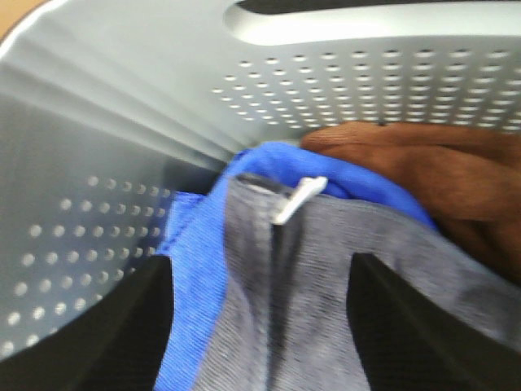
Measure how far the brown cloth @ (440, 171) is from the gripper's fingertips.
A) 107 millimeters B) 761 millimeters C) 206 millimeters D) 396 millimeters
A
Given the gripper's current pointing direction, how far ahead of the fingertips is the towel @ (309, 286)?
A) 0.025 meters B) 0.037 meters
B
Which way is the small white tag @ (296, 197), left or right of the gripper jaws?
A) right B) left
A
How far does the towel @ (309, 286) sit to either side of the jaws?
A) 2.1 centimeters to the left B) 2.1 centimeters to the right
B
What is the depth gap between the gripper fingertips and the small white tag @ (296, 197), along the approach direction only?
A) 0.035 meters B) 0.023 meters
A
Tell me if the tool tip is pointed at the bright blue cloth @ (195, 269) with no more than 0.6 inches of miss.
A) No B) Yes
A
